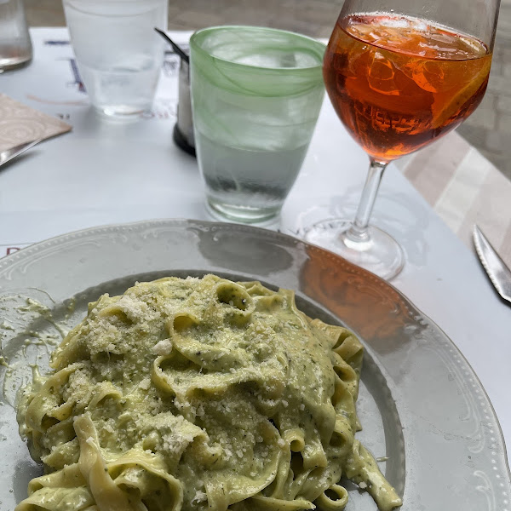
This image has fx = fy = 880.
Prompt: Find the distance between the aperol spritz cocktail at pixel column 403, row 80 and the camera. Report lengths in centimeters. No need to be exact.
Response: 44

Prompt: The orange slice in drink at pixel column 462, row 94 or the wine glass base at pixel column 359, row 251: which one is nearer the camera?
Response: orange slice in drink

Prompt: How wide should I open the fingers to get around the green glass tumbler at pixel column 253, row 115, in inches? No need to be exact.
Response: 3

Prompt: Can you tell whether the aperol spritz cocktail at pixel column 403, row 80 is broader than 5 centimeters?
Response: Yep.

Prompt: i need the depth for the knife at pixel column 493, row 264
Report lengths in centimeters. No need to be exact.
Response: 51

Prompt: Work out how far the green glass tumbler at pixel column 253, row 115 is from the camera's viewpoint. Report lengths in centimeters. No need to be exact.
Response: 48

